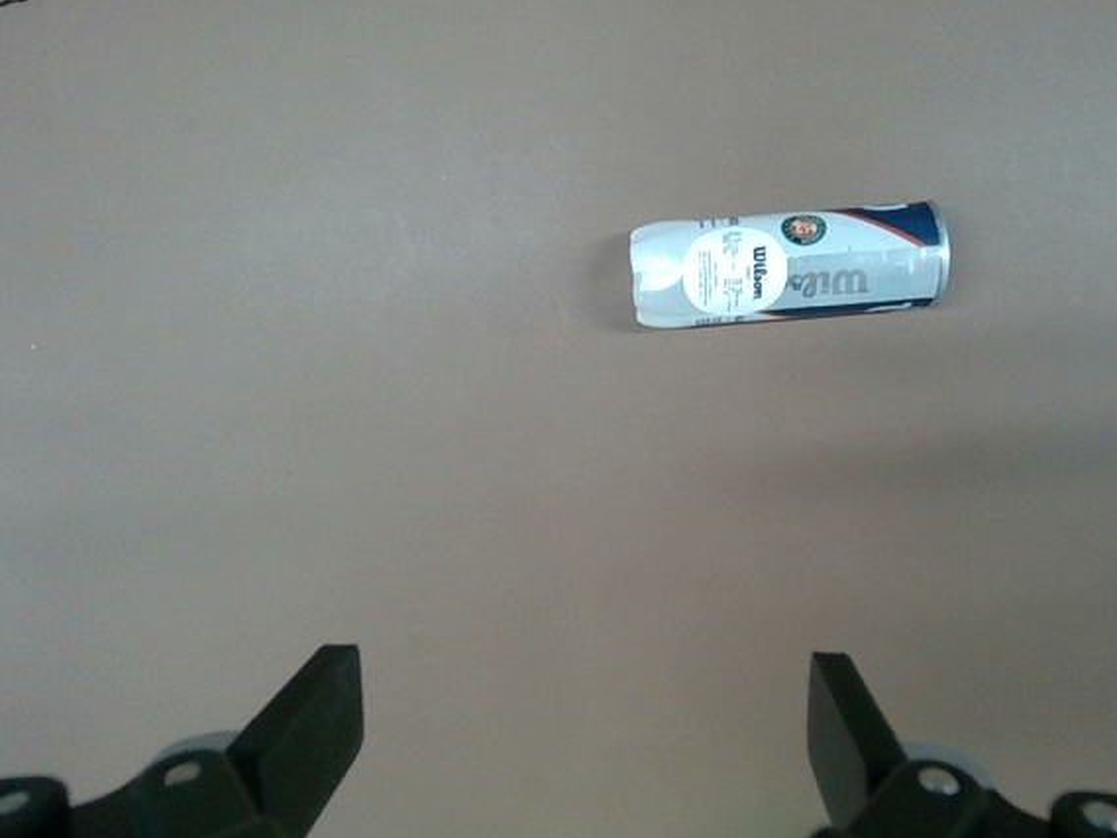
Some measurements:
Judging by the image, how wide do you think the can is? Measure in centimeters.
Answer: 7.0
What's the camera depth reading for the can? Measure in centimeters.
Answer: 50.8
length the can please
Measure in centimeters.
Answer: 21.1
